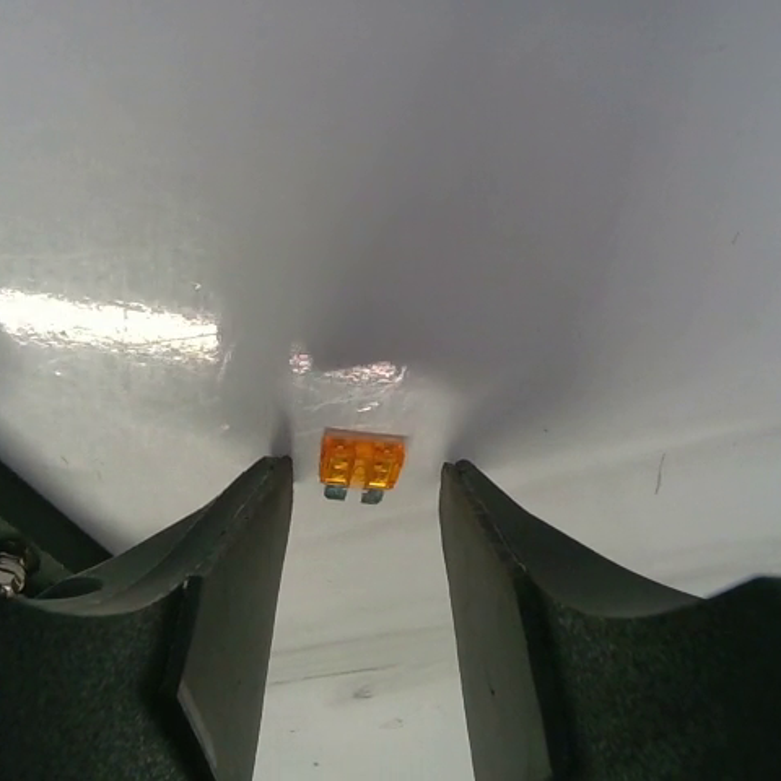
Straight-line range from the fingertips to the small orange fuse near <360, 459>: 0.3 cm.
